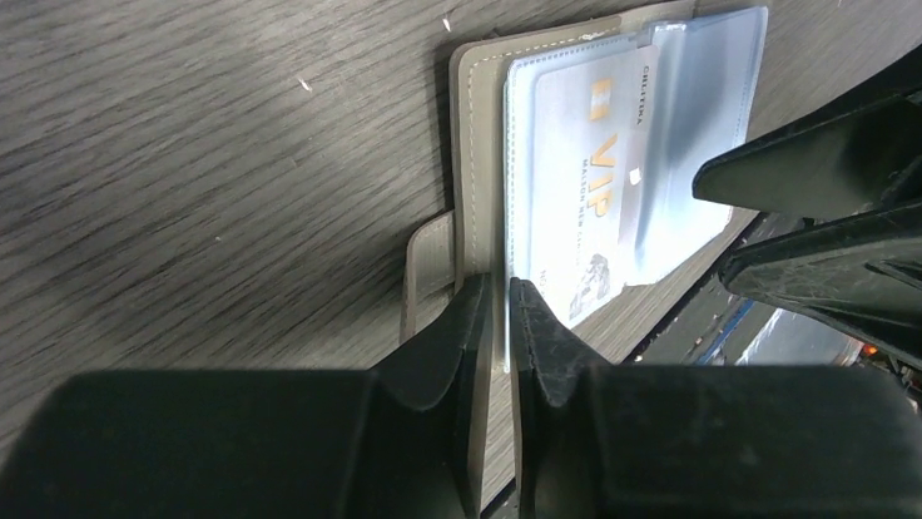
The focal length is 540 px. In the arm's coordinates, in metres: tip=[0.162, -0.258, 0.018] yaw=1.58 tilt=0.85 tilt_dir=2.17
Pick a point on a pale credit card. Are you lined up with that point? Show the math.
Pale credit card: at (594, 95)
Where the gripper would land, going straight down: (476, 275)
Error right in the image ≈ 0.032 m
Error up in the image ≈ 0.048 m
Image right, in the arm's axes = (cos(yaw), sin(yaw)) = (cos(1.58), sin(1.58)) = (-0.009, 1.000)
Image up, in the arm's axes = (-sin(yaw), cos(yaw)) = (-1.000, -0.009)
Move = error right · image right + error up · image up = 0.032 · (-0.009, 1.000) + 0.048 · (-1.000, -0.009) = (-0.048, 0.032) m
Goal = tip + move = (0.162, -0.258) + (-0.048, 0.032) = (0.114, -0.226) m
Distance to move = √((-0.048)² + 0.032²) = 0.058 m
Lined up (within 0.02 m)? 0.058 ≥ 0.02, so no
